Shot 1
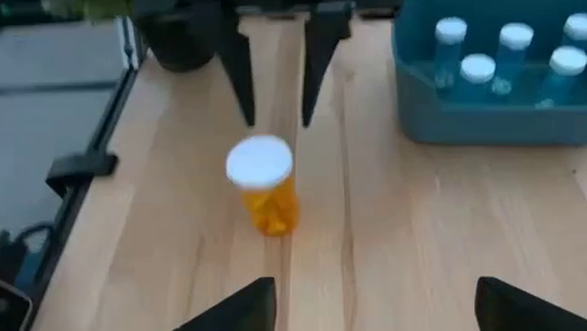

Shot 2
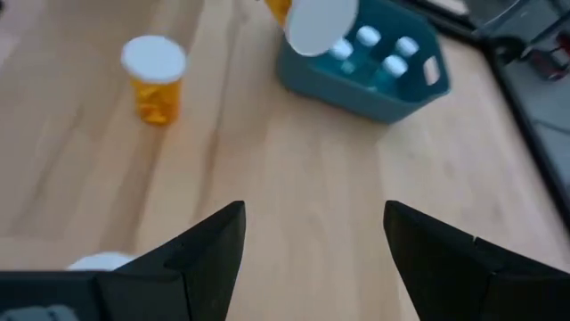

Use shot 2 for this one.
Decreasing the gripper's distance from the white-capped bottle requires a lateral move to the right.
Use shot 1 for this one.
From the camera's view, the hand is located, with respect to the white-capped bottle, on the left.
